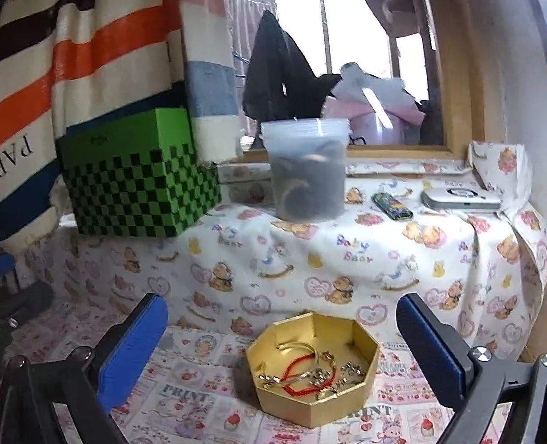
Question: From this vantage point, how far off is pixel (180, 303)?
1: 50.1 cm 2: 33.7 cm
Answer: 2

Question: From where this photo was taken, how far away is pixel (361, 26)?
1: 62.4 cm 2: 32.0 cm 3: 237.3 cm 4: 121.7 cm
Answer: 4

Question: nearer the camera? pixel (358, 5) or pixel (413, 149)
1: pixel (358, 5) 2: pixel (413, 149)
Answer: 2

